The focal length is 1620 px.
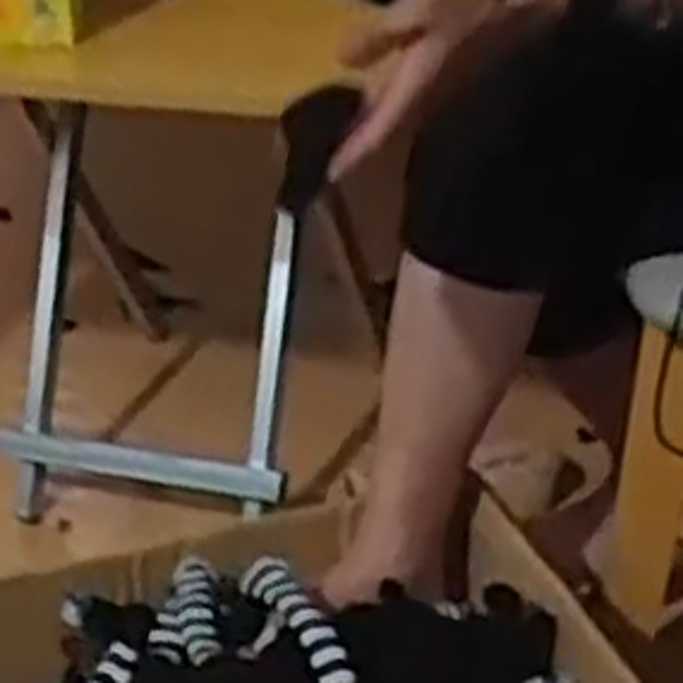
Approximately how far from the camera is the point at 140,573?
3.713ft

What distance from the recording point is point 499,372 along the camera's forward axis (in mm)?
1139

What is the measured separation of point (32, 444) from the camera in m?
1.496

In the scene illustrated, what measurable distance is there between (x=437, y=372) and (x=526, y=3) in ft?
1.006

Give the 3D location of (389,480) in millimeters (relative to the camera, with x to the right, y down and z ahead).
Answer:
(34, 100, 1170)

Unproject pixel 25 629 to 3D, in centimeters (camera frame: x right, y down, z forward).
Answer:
(-22.6, 20.6, 113.8)

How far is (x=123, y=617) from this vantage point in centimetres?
112.9

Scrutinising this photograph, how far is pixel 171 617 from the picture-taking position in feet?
3.550

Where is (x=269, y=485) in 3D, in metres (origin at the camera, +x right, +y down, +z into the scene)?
(-0.063, 0.126, 1.417)

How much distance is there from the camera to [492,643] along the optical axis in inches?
41.21

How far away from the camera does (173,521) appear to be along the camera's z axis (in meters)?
1.503

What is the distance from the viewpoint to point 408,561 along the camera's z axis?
120.2 cm

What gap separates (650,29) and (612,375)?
360mm

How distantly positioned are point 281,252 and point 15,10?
0.329m

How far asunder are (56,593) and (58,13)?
411mm

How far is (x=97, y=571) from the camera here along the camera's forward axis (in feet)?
3.729
